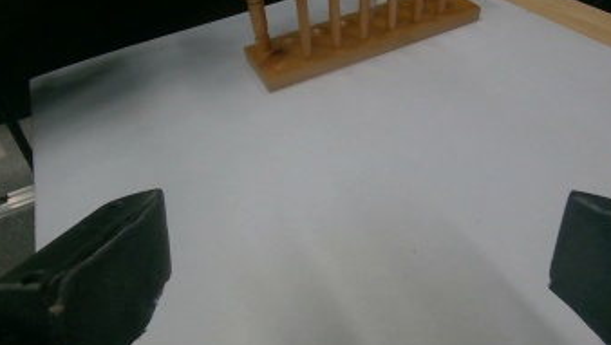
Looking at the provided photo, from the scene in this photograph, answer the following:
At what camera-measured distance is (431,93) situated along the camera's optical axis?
0.337 meters

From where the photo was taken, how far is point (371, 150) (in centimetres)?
29.7

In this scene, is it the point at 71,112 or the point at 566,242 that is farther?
the point at 71,112

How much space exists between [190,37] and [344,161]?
10.75 inches

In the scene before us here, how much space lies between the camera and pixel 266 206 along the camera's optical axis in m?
0.271

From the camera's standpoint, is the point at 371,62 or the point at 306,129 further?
the point at 371,62

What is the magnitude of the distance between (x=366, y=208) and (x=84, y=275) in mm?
213

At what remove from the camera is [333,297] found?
22.0 centimetres

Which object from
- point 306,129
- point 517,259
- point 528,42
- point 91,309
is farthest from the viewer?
point 528,42

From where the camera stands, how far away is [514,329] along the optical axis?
0.639 feet

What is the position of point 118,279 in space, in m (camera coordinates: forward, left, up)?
(0.069, 0.033, -0.019)

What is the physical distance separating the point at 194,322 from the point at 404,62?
0.291 m

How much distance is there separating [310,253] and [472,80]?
22.1 centimetres

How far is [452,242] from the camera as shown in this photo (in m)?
0.234

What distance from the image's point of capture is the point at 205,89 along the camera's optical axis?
0.380m

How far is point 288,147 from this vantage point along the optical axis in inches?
12.23

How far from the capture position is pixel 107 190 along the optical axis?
30.0cm

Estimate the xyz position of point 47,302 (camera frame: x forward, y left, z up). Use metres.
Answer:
(0.055, 0.036, -0.018)

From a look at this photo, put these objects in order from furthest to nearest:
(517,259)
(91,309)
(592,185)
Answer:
(592,185), (517,259), (91,309)

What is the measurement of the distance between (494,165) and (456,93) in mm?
87

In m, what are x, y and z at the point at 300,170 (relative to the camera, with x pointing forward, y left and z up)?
(0.291, 0.003, 0.001)

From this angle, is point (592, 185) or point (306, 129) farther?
point (306, 129)

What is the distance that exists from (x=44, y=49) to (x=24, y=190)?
1.033m
